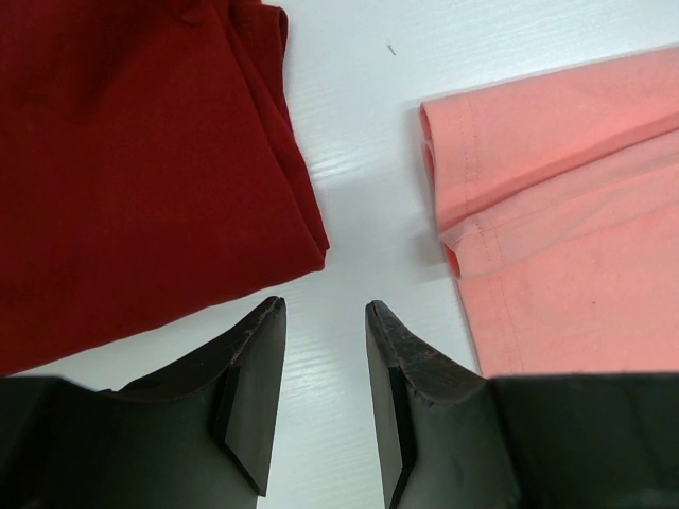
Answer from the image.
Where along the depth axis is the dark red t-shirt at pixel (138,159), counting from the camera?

About 0.200 metres from the camera.

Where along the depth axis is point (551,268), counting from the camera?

About 0.236 metres from the camera.

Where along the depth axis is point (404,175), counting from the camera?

About 0.231 metres from the camera.

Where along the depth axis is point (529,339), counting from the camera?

About 0.242 metres from the camera.

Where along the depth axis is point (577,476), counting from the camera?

About 0.029 metres from the camera.

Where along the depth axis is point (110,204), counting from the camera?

About 0.201 metres from the camera.

